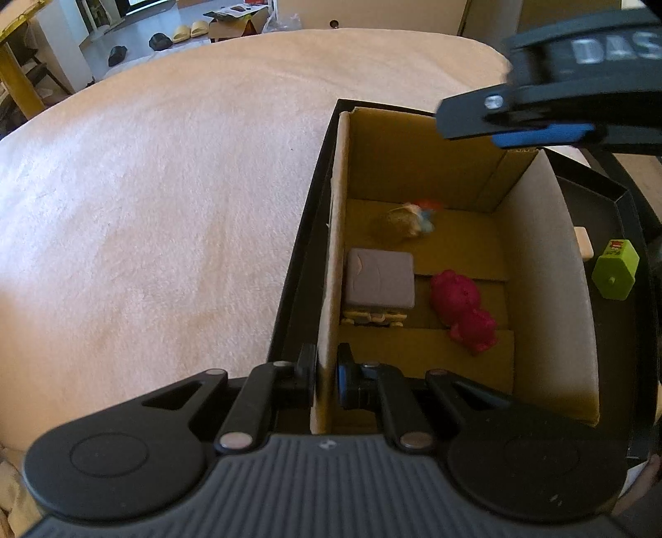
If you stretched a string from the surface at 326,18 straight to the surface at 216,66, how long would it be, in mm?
The surface at 326,18 and the surface at 216,66 are 1122 mm apart.
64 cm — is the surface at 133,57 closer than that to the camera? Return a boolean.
False
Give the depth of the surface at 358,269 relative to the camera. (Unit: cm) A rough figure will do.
The camera sees the surface at 358,269 at a depth of 19 cm.
